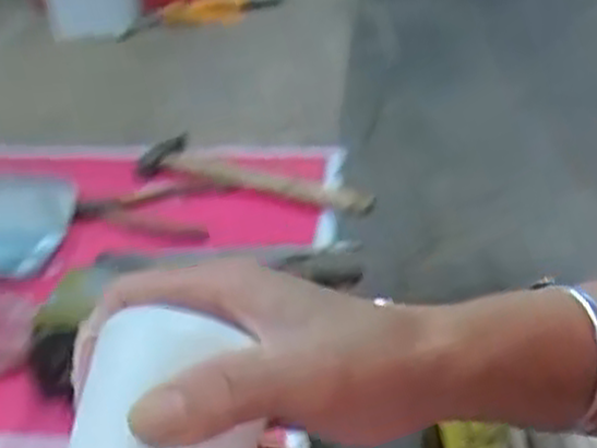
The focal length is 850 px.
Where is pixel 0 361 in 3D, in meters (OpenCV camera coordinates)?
(-0.216, 0.099, 0.607)

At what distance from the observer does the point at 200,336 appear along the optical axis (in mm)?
275

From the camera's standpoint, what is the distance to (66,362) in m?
0.535

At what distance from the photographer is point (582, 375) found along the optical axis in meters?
0.333

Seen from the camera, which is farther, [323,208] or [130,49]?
[130,49]

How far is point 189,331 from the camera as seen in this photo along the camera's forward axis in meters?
0.276

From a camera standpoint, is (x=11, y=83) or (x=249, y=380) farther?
(x=11, y=83)

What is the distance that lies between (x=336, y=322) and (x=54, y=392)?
32.1 cm

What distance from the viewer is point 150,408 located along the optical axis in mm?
253

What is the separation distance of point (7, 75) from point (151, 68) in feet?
0.590

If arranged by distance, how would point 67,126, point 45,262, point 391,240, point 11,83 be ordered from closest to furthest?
point 45,262 → point 11,83 → point 67,126 → point 391,240

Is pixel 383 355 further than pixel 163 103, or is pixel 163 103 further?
pixel 163 103

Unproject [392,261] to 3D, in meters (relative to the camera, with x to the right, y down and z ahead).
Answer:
(0.219, 0.088, 1.982)

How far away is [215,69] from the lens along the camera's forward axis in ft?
4.053

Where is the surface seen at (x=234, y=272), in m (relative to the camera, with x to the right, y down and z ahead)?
(-0.024, 0.018, 0.310)

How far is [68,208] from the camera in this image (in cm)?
74.5

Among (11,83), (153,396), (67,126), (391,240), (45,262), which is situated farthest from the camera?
(391,240)

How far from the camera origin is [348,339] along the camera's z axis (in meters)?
0.287

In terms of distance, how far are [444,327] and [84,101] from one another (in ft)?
2.998

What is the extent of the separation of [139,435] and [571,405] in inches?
7.02

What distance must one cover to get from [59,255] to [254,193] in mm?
191

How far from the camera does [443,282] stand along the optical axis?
2.138 metres

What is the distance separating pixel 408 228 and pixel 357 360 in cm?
175.9
